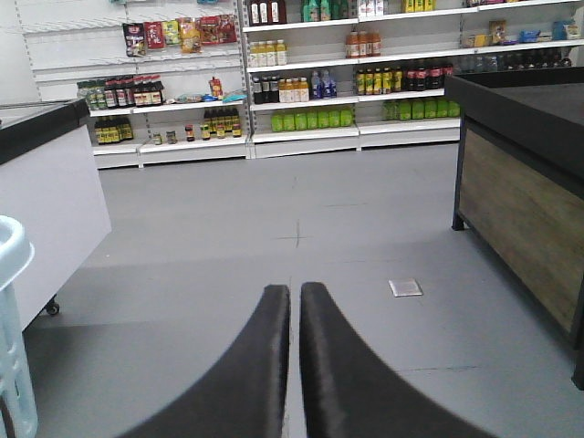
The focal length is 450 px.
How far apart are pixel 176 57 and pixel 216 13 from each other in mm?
500

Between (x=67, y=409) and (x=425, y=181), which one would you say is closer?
(x=67, y=409)

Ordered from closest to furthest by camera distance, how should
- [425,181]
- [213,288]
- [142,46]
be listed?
[213,288], [425,181], [142,46]

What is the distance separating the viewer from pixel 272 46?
3546 mm

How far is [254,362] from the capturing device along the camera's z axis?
0.080 meters

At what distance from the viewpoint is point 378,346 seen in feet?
4.984

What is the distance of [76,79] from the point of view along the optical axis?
3.951 m

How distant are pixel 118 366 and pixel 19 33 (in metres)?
3.457

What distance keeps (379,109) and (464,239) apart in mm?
2037

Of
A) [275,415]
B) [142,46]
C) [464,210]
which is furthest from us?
[142,46]

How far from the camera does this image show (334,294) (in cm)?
182.9

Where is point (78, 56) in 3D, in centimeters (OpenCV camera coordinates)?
(-180.7, -127.3, 388.6)

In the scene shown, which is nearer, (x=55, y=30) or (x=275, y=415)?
(x=275, y=415)

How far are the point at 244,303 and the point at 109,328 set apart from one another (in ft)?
1.692

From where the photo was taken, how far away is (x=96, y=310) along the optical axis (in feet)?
6.084

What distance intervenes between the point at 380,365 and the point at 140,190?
3399 millimetres

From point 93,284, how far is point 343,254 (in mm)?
1149

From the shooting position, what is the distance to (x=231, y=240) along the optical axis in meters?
2.369

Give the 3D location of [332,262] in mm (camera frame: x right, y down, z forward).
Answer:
(195, 264, 2074)

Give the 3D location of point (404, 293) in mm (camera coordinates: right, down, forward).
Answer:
(454, 350, 1795)

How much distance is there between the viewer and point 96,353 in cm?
160.1

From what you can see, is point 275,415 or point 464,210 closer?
point 275,415

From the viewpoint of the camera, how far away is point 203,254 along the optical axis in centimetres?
224.9
